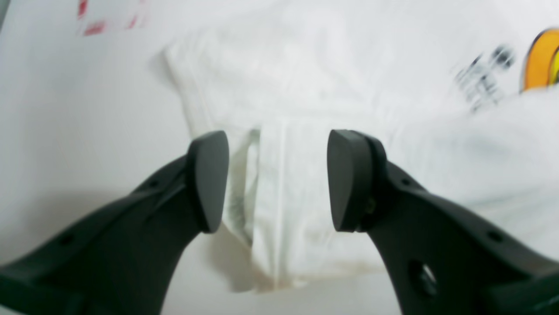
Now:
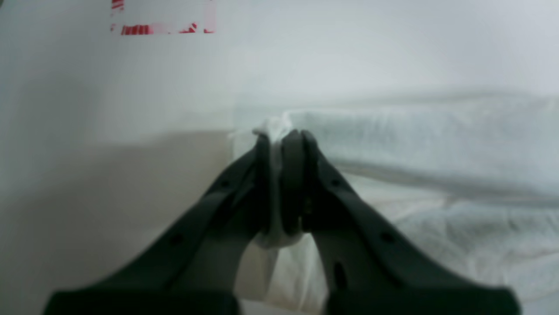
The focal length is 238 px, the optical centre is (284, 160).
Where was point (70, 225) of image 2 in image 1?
[63, 162]
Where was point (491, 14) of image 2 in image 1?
out of view
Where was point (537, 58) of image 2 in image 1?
[399, 12]
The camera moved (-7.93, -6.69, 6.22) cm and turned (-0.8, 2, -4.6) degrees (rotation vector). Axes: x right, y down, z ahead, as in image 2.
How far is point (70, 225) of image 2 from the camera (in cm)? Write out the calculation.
Match in image 1: (63, 162)
Lens distortion: small
Without the rotation = (63, 162) rotated by (0.8, -2, 4.6) degrees = (48, 140)
Parallax in y = 140 − 225 = -85 px
Pixels from centre = 140 − 160 = -20 px
Depth = (focal length × move down − pixels from centre × move ahead) ÷ parallax = (238 × (-6.69) − (-20) × 6.22) ÷ (-85) = (-1592.22 − (-124.4)) ÷ (-85) = -1467.82 ÷ (-85) = 17.3 cm
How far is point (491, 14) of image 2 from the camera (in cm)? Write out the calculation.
Match in image 1: out of view, so can't triangulate
Estimated depth ≈ 19.4 cm
